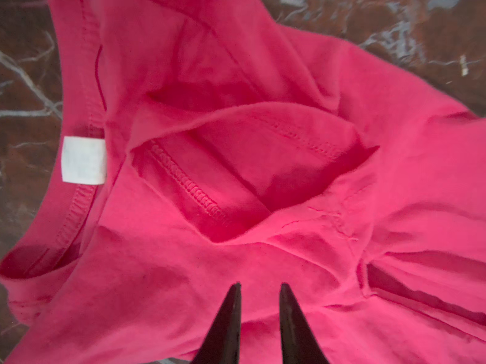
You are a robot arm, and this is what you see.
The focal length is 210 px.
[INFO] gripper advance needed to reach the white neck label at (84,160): 2.1 inches
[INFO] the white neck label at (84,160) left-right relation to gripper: left
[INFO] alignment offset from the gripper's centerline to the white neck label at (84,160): left by 4.1 inches, up by 1.7 inches
